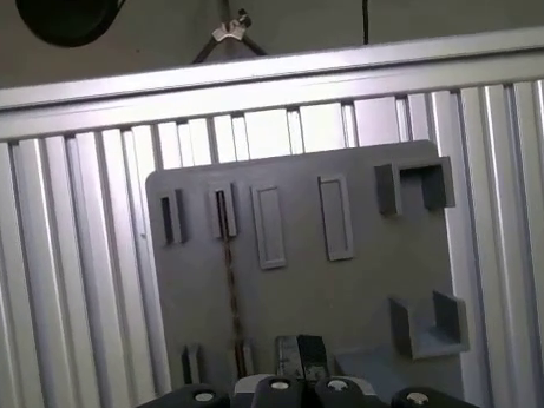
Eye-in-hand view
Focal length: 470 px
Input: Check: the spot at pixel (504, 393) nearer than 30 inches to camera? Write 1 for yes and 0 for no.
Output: 1
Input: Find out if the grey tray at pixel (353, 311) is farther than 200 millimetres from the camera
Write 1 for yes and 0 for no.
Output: 1
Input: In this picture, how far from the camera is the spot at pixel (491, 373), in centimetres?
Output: 34.4 centimetres
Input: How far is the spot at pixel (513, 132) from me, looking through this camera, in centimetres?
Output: 34.7 centimetres
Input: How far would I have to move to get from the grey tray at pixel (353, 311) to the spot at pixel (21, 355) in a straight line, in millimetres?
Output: 238 millimetres
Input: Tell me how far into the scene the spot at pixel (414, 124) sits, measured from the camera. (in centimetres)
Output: 33.9 centimetres
